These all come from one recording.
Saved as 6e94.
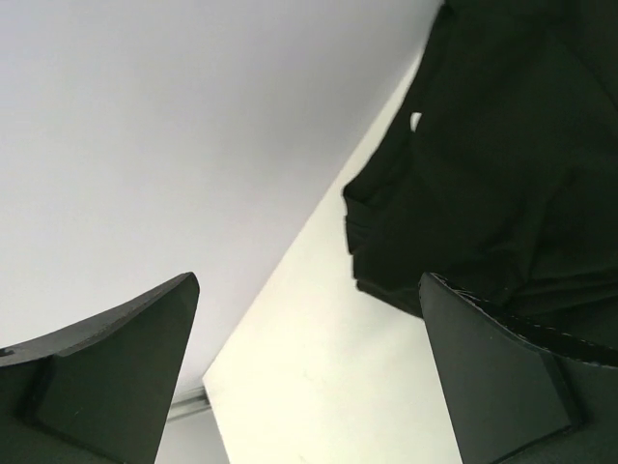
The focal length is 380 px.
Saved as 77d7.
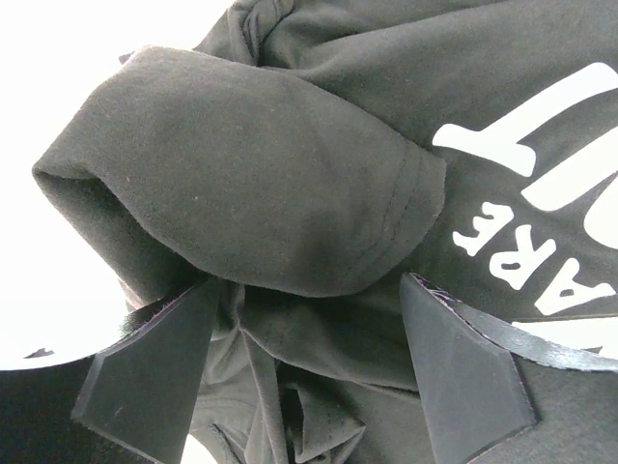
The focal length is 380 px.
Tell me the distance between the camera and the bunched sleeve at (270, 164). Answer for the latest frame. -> Roughly 10.6 centimeters.
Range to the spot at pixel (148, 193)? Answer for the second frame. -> 8.8 centimeters from the camera.
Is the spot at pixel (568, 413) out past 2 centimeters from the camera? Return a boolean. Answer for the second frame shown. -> true
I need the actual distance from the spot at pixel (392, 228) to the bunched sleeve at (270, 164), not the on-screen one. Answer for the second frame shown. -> ~4.5 centimeters
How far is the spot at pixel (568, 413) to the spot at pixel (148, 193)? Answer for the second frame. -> About 9.0 centimeters apart.
